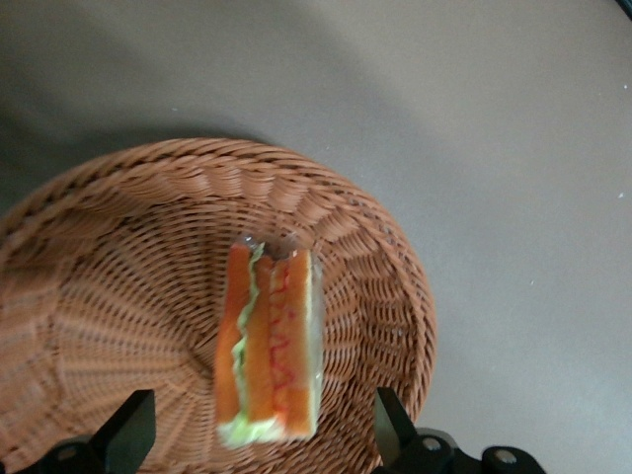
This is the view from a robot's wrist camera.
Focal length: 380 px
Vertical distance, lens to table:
263 millimeters
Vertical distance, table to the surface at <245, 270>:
36 millimeters
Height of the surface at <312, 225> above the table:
20 millimeters
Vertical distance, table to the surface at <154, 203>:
21 millimeters
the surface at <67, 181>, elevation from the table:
54 millimeters
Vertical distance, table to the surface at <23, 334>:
20 millimeters
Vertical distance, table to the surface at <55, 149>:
0 millimeters
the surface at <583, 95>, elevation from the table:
0 millimeters
